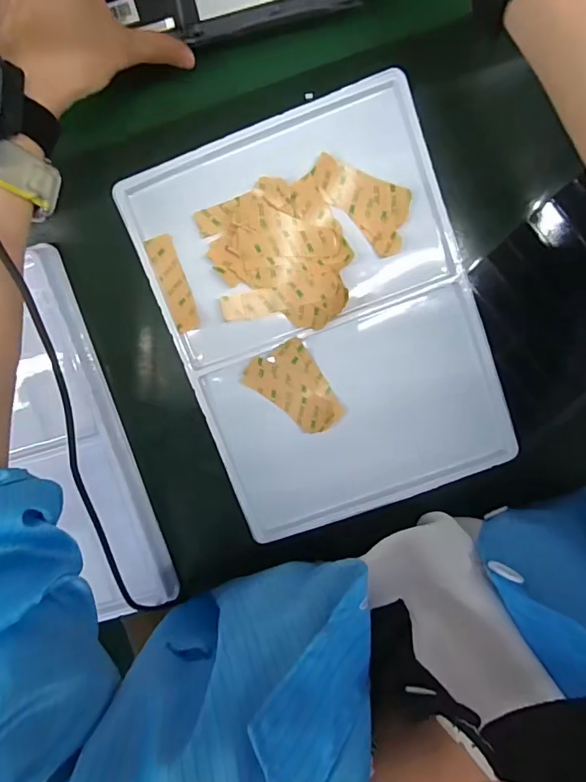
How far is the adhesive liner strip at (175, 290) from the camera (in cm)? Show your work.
Edges: (156, 237), (191, 331)
Real size ≈ 8.2 cm
Apparent size = √((191 - 156)² + (331 - 237)²) = 100 px
Focal length ≈ 480 px
Depth = focal length · real size / apparent size = 480 · 8.2 / 100 = 39.4 cm
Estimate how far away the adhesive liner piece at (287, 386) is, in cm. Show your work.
Edges: (266, 352), (318, 433)
Real size ≈ 8.0 cm
Apparent size = √((318 - 266)² + (433 - 352)²) = 96 px
Depth = focal length · real size / apparent size = 480 · 8.0 / 96 = 40.0 cm
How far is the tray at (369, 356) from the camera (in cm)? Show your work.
Edges: (262, 120), (414, 497)
Real size ≈ 33.5 cm
Apparent size = √((414 - 262)² + (497 - 120)²) = 406 px
Depth = focal length · real size / apparent size = 480 · 33.5 / 406 = 39.6 cm
